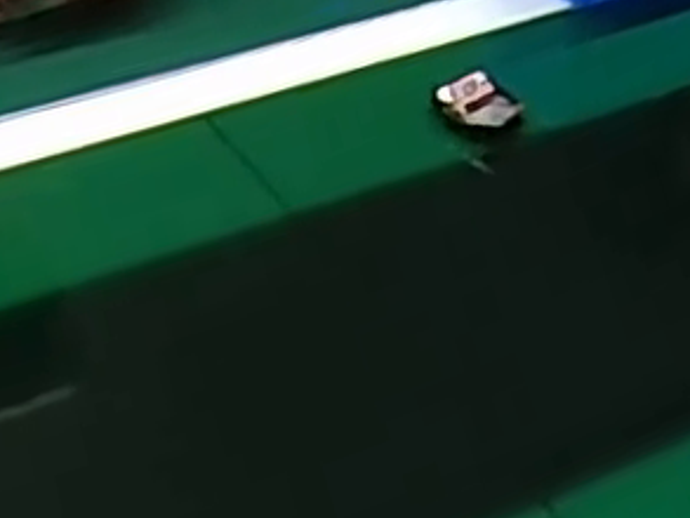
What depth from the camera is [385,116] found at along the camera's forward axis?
0.732m

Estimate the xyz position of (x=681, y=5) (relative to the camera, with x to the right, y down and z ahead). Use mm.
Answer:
(218, -164, 886)

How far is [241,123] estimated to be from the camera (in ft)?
2.410

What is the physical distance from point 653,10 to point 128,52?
343mm

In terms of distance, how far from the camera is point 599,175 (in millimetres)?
1386

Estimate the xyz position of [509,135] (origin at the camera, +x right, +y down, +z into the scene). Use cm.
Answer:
(8.7, -6.5, 72.6)

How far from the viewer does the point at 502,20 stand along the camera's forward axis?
815 mm

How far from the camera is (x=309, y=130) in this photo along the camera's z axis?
729 millimetres

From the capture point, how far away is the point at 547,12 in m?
0.823

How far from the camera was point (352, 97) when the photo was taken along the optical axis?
29.21 inches

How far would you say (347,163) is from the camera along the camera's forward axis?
714 mm

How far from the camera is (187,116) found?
73.6 cm

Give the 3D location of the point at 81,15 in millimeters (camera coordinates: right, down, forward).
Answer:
(-151, -140, 804)
